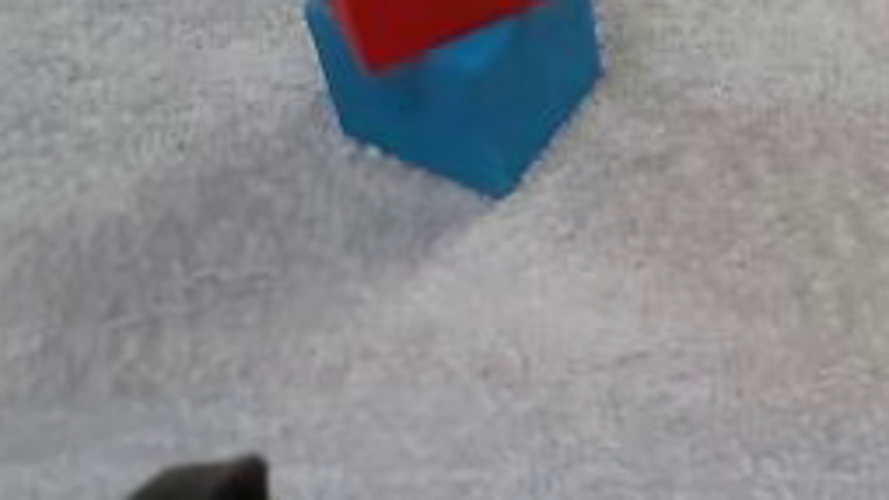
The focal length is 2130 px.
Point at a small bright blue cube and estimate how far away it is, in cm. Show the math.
Pixel: (477, 106)
Opposite edges: (342, 116), (594, 41)
Span in the image = √((594 - 342)² + (116 - 41)²) = 263 px
Actual span ≈ 5.1 cm
Distance from the camera = focal length · actual span / span in the image = 2130 · 5.1 / 263 = 41.3 cm
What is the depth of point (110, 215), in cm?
41.6
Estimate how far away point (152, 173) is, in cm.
42.4
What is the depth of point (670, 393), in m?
0.373
